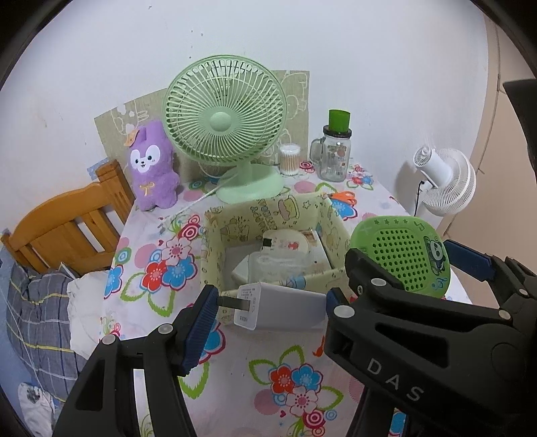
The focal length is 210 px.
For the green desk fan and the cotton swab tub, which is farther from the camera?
the cotton swab tub

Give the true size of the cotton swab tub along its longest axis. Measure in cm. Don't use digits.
nine centimetres

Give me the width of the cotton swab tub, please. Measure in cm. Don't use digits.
six centimetres

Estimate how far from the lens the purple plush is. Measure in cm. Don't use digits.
forty-two centimetres

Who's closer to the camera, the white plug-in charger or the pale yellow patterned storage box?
the white plug-in charger

